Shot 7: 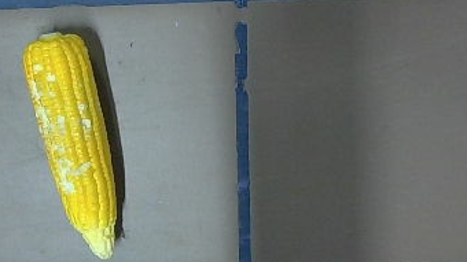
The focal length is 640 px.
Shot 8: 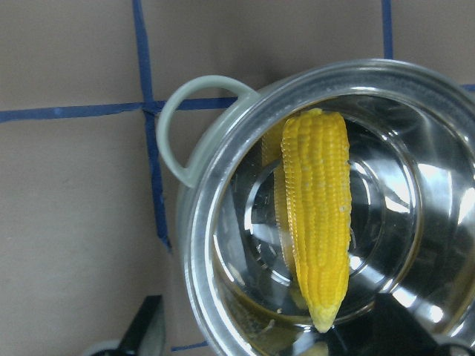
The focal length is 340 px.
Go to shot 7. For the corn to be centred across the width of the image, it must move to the right.
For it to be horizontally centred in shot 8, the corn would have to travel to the left.
